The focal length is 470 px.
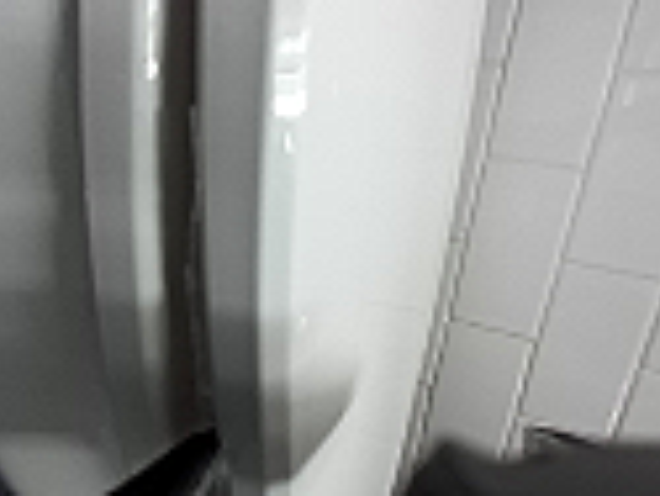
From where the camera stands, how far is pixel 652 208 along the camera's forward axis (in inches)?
18.23

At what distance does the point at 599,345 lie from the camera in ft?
1.641

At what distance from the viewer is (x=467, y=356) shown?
1.799 ft

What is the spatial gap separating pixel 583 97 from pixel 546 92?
32mm

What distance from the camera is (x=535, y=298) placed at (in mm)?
510

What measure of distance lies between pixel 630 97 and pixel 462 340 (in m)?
0.284

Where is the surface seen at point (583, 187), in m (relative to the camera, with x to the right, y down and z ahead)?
(0.241, -0.058, 0.480)

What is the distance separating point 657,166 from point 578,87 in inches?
3.94

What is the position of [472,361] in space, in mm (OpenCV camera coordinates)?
(159, 128, 546)

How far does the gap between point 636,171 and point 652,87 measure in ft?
0.241

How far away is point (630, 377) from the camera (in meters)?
0.498

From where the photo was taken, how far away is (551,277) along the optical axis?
50.2 centimetres

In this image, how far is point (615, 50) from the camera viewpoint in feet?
1.491

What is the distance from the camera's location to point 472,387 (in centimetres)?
55.3

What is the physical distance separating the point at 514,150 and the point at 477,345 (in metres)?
0.212

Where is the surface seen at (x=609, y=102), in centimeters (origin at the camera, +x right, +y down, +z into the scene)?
(25.4, -13.2, 46.1)

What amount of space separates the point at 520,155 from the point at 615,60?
10.9cm

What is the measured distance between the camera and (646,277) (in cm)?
47.5
